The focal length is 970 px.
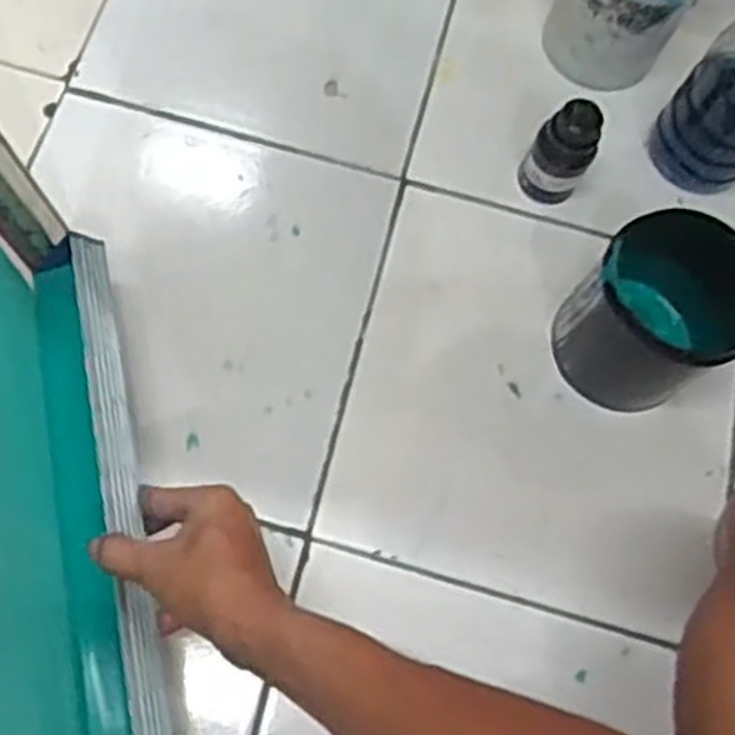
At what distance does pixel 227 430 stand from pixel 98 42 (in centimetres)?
35.9

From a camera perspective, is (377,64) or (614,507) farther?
(377,64)

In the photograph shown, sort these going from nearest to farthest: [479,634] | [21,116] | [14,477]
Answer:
[14,477], [479,634], [21,116]

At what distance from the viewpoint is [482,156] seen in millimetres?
810

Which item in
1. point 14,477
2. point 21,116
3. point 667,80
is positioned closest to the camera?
point 14,477

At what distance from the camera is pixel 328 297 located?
765mm

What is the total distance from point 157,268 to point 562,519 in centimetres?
36.2

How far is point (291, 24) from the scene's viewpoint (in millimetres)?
832

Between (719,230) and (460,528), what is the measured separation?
27.6cm

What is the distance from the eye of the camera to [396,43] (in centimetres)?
84.0

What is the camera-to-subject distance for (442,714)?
45.5 cm

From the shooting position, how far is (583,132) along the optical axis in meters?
0.730

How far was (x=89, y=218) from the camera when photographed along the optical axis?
2.467 ft

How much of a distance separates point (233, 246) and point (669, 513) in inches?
15.25

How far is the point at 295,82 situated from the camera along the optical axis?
81.9cm

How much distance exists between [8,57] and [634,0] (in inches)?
20.31

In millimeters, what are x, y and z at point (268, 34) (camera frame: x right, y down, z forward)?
(-89, -297, 827)

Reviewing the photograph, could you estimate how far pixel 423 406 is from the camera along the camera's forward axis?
74.5 centimetres

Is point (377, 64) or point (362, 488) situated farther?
point (377, 64)

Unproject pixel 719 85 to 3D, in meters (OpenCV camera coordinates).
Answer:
(0.261, -0.213, 0.720)

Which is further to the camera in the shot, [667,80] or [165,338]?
[667,80]

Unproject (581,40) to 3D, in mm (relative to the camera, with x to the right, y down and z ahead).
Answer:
(178, -274, 793)

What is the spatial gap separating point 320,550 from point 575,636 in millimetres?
187
